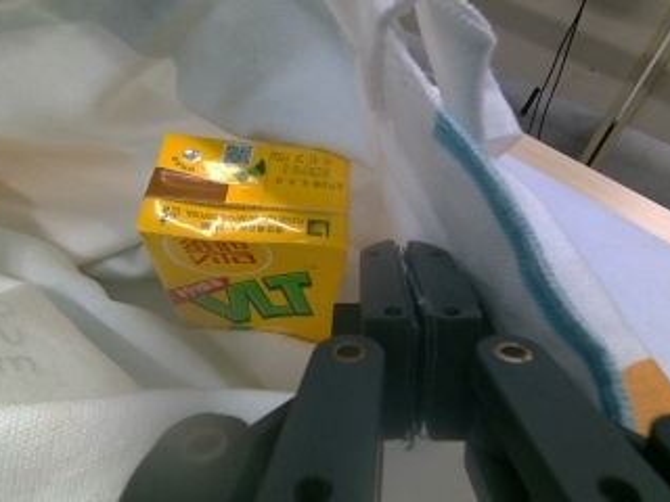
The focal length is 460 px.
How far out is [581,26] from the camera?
125.4 centimetres

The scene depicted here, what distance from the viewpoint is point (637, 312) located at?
0.27 m

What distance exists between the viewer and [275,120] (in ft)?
0.53

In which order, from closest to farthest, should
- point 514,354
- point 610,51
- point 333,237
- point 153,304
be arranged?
point 514,354, point 333,237, point 153,304, point 610,51

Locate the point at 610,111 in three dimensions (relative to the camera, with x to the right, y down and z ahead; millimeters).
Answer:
(862, -436, 1367)

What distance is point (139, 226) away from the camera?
143 mm

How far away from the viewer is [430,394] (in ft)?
0.25

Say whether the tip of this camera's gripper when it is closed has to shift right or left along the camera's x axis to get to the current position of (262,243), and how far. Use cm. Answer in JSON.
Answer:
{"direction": "left", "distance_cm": 3.8}

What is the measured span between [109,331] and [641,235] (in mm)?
337

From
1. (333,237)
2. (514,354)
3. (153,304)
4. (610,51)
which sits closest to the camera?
(514,354)

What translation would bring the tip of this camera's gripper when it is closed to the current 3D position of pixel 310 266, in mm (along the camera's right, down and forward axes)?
(-23, -1, 41)

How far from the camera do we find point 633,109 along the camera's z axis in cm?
133.7

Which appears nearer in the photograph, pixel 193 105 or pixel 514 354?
pixel 514 354

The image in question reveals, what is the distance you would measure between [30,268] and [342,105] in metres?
0.15

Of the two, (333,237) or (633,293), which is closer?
(333,237)

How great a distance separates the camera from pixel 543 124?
59.84 inches

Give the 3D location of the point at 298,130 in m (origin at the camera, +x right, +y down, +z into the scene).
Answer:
(-0.012, -0.041, 0.157)

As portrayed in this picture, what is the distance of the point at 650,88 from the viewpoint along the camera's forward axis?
50.39 inches

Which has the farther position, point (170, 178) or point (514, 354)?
point (170, 178)

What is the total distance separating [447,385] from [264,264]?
9.1 centimetres

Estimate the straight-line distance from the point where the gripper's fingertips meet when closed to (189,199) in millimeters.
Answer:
74

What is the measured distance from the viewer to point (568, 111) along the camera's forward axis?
1.45 m

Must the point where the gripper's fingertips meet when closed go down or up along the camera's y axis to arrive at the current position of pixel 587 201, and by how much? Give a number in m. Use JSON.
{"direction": "up", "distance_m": 0.044}

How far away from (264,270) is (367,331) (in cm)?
8.7

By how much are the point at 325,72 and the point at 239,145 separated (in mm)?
40

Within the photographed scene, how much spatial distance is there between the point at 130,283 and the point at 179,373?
7.3 centimetres

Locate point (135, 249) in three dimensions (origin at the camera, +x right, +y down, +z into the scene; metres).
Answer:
(-0.100, -0.001, 0.234)
